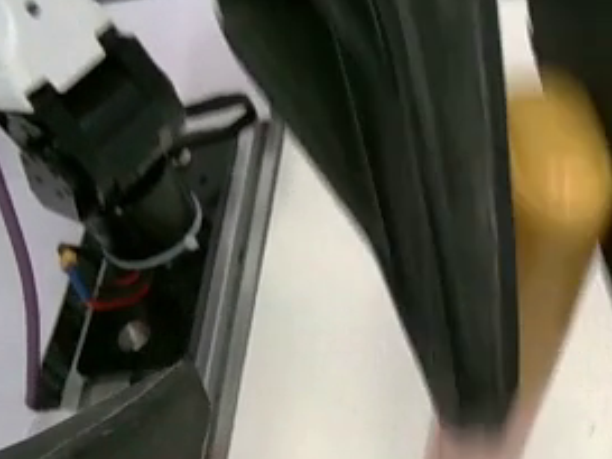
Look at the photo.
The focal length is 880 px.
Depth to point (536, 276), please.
10.5 cm

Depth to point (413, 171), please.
8.5 cm

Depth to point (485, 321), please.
8.4 cm

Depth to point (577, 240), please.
10.0 cm

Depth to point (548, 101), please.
10.2 cm

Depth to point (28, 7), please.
45.3 cm

